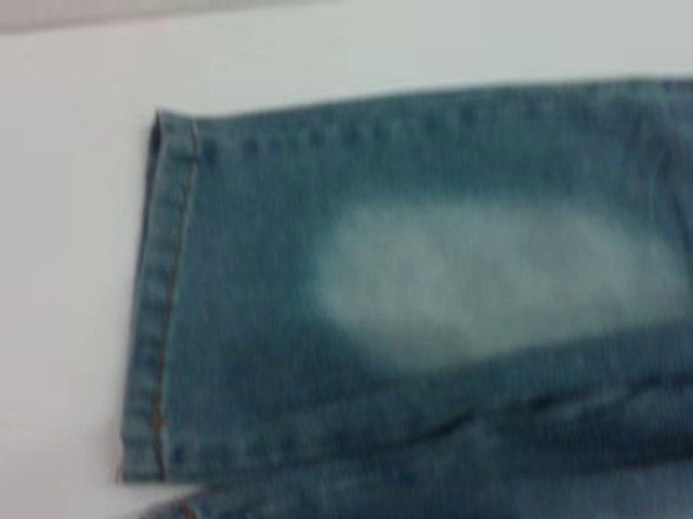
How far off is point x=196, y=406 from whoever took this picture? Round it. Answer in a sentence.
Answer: That's 28 cm.
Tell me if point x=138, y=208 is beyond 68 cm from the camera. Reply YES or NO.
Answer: NO
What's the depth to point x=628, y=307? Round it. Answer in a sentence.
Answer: Point x=628, y=307 sits about 32 cm away.
